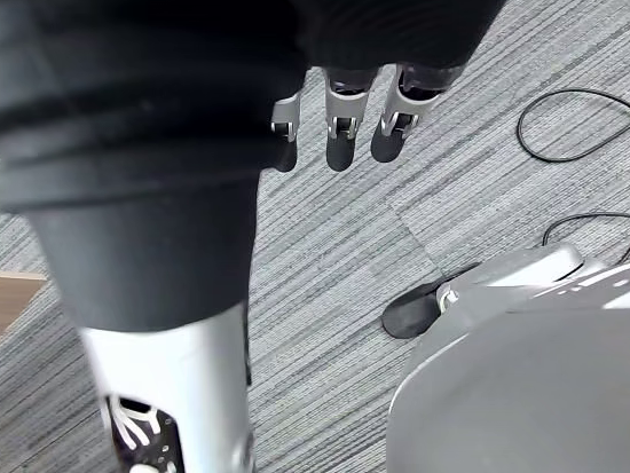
**Question:** How far from the camera would you say the point at <44, 397> is? Reply in plain English.
**Answer:** Roughly 28.0 in.

**Question:** How far from the camera would you say the point at <8, 395> is? Reply in plain English.
**Answer:** Roughly 28.8 in.

**Question:** How far from the camera would you say the point at <340, 466> is? Reply in plain English.
**Answer:** Roughly 22.7 in.

**Question:** How far from the camera would you say the point at <304, 273> is? Reply in plain English.
**Answer:** Roughly 24.9 in.

**Question:** How far from the camera would you say the point at <392, 42> is? Reply in plain English.
**Answer:** Roughly 2.5 in.

**Question:** How far from the camera would you say the point at <38, 332> is? Reply in plain English.
**Answer:** Roughly 29.1 in.

